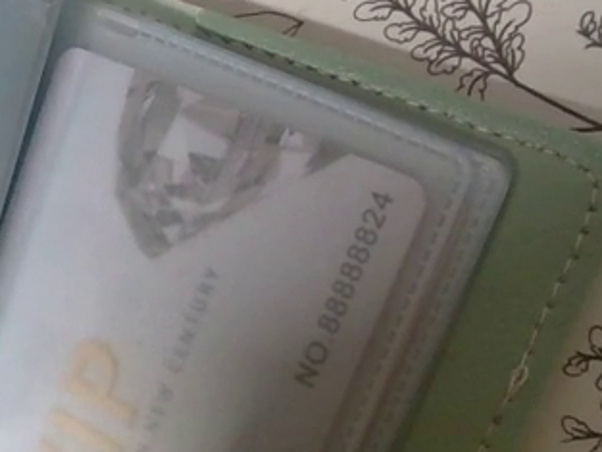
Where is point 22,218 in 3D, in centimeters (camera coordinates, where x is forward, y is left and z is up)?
(10.5, 4.0, 0.1)

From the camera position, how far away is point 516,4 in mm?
93

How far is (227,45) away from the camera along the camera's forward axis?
10.2 cm

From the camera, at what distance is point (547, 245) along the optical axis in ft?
0.295

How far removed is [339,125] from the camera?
9.2cm

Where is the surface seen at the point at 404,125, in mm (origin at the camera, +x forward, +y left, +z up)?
(91, -12, 12)

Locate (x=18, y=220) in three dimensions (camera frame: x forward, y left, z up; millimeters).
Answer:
(105, 40, 1)

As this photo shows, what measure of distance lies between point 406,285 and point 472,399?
16 mm

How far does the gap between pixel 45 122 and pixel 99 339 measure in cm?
3.1

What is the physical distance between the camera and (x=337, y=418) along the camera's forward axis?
9.2 centimetres

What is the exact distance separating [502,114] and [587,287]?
0.023m

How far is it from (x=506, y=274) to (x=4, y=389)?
72 millimetres

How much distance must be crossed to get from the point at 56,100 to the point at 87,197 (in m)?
0.014

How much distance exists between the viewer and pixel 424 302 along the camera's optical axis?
3.56 inches

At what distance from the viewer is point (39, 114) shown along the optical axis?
4.10 inches

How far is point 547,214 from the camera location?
90mm

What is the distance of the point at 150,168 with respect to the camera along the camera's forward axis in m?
0.098
